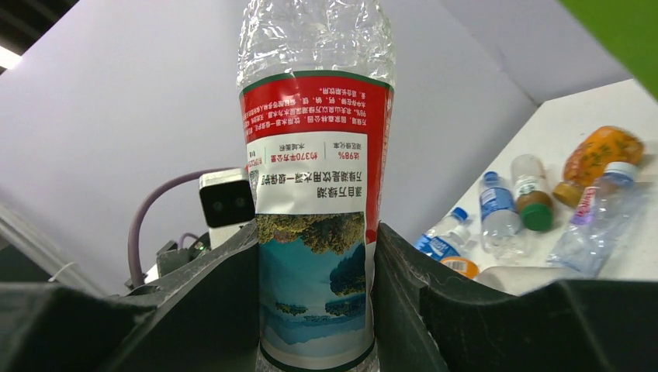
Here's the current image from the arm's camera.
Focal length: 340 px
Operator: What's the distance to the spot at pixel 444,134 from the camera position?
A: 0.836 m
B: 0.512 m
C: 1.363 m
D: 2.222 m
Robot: A: 0.836 m
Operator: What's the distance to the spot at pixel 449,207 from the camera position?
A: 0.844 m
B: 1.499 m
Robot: A: 0.844 m
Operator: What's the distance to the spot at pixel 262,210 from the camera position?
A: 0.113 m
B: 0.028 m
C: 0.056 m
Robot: A: 0.113 m
